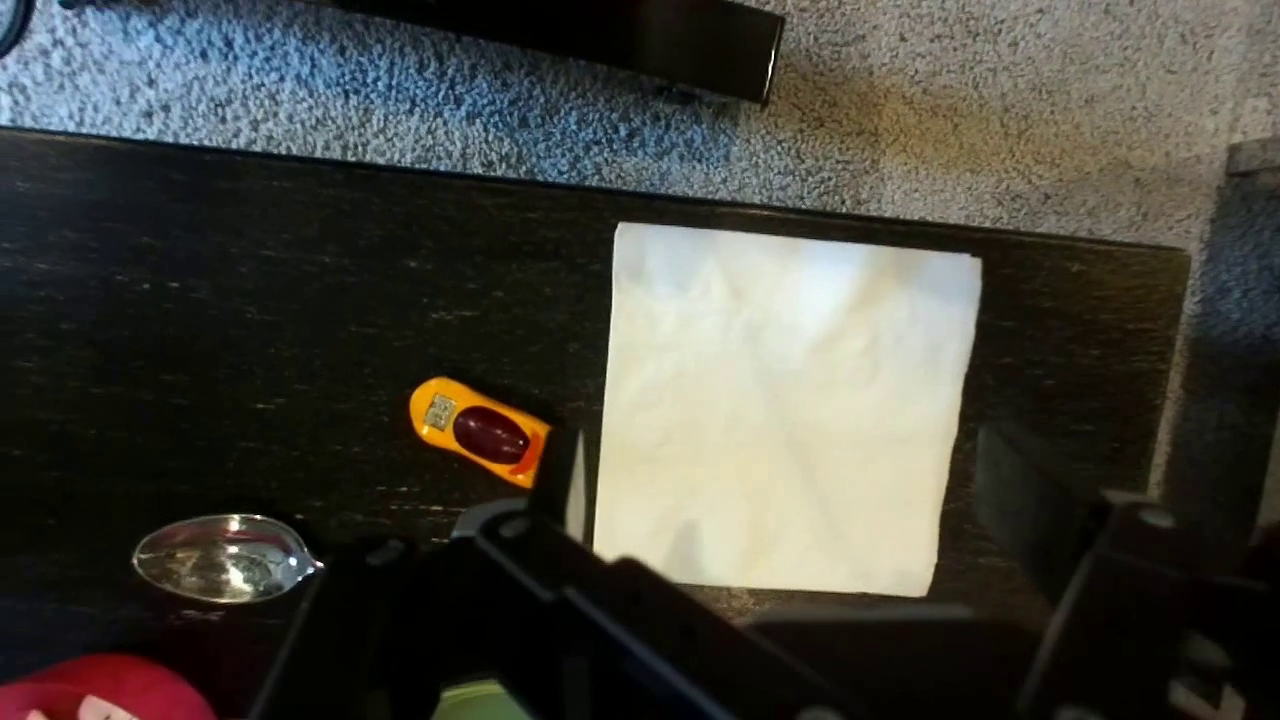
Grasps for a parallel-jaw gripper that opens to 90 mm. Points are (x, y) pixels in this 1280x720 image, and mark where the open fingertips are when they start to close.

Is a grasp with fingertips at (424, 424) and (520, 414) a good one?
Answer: No

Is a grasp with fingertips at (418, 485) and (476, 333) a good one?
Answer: Yes

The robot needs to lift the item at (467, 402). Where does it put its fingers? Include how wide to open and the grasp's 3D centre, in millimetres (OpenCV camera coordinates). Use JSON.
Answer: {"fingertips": [[454, 471], [497, 372]], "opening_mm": 50, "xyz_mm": [-76, 26, 331]}

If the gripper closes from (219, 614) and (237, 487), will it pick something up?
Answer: Yes

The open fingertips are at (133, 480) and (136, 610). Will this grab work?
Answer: No

